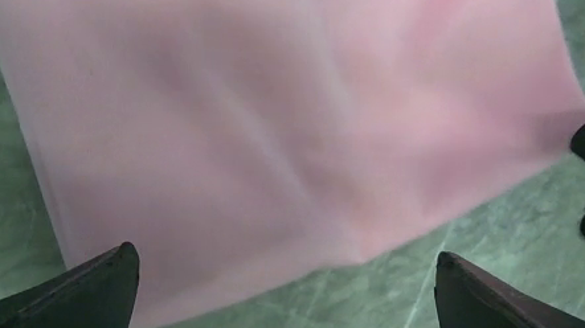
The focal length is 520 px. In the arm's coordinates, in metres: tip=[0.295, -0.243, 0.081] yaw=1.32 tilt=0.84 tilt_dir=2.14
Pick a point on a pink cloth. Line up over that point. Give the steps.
Pink cloth: at (270, 77)
Where the gripper would land: (197, 209)
Error right in the picture: about 0.028 m
Error up in the picture: about 0.047 m
Picture right, in the arm's axes = (cos(yaw), sin(yaw)) = (cos(1.32), sin(1.32)) = (0.248, 0.969)
Picture up, in the arm's axes = (-sin(yaw), cos(yaw)) = (-0.969, 0.248)
Move = error right * picture right + error up * picture up = 0.028 * (0.248, 0.969) + 0.047 * (-0.969, 0.248) = (-0.039, 0.039) m
New position = tip + move = (0.295, -0.243) + (-0.039, 0.039) = (0.256, -0.204) m
Distance to move = sqrt((-0.039)^2 + 0.039^2) = 0.055 m
Lined up before the move (within 0.02 m)? 0.055 >= 0.02, so no
